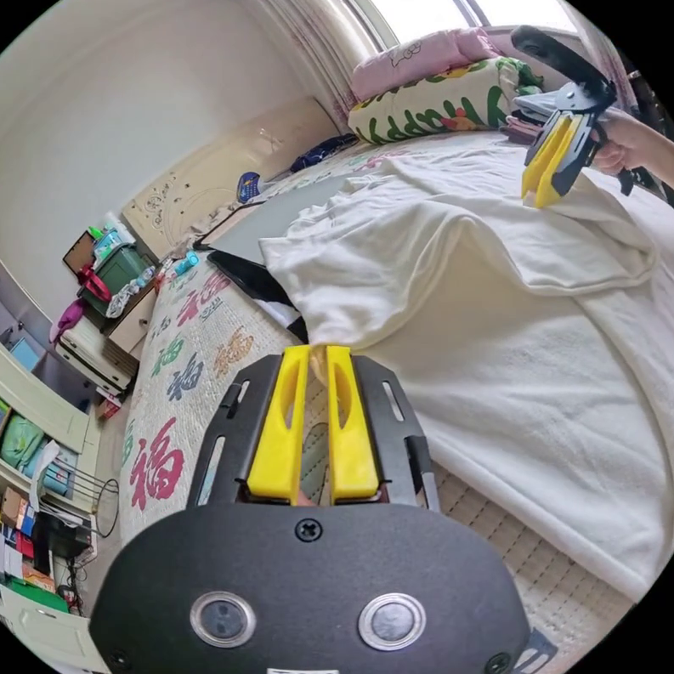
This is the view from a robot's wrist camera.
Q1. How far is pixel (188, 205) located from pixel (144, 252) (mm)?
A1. About 813 millimeters

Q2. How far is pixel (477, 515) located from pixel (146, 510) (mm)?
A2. About 523 millimeters

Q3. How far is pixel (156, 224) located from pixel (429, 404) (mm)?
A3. About 3384 millimeters

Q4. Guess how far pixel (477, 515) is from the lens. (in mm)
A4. About 159 millimeters

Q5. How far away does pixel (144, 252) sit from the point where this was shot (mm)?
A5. About 2265 millimeters

